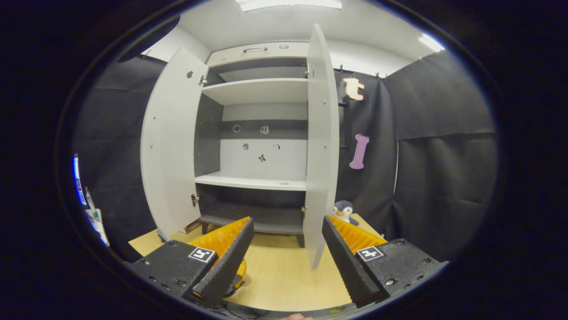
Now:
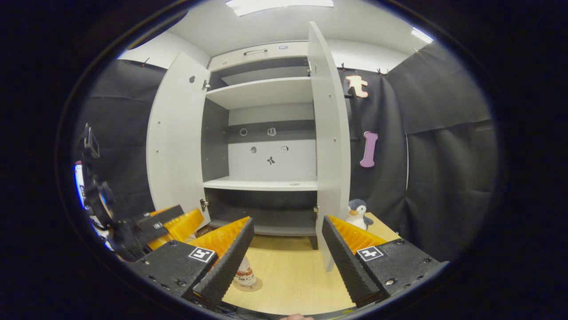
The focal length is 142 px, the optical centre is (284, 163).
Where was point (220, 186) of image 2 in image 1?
[212, 182]
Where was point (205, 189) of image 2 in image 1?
[196, 184]
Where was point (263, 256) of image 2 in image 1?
[251, 252]
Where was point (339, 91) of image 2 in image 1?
[335, 99]
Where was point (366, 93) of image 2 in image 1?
[362, 96]
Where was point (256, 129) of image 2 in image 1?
[249, 126]
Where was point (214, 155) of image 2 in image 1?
[206, 150]
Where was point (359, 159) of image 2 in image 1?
[348, 161]
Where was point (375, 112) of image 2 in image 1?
[369, 116]
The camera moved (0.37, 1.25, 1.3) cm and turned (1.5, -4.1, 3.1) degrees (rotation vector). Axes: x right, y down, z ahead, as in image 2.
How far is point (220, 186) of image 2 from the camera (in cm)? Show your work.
Same point in image 1: (212, 182)
Lens distortion: too large to triangulate
Depth ≈ 56.3 cm
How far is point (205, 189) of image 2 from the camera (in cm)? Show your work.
Same point in image 1: (196, 184)
Lens distortion: too large to triangulate
Depth ≈ 56.3 cm
